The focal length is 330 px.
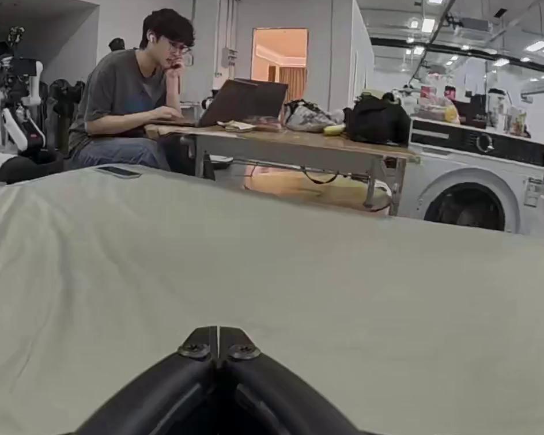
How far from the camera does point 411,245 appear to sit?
666 millimetres

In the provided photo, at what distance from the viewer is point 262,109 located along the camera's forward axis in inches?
59.01

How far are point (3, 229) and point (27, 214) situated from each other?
0.102m

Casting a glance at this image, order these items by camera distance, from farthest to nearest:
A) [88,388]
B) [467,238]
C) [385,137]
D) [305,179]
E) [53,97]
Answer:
[53,97], [305,179], [385,137], [467,238], [88,388]

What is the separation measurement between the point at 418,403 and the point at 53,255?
56.1 centimetres

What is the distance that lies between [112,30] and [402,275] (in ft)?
17.827

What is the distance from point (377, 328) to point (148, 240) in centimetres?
41.9

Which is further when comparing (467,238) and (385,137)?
(385,137)

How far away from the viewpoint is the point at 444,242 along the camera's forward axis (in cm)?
68.7

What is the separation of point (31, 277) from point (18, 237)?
0.172 metres

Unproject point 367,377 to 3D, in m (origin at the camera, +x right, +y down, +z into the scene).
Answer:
(0.106, 0.170, 0.319)

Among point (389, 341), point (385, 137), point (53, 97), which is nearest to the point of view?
point (389, 341)

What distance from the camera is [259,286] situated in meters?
0.476

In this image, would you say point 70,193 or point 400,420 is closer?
point 400,420

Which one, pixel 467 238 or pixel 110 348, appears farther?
pixel 467 238

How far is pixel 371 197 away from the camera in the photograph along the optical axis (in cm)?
130.7

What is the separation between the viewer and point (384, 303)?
45.4 centimetres

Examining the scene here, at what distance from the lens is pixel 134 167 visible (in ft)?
3.879

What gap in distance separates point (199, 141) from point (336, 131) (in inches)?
24.52

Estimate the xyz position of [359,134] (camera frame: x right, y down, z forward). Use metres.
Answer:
(0.332, -0.299, 1.171)

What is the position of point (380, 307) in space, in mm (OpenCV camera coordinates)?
(155, 127, 444)

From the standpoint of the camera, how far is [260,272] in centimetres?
51.7

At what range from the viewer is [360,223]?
2.578 ft
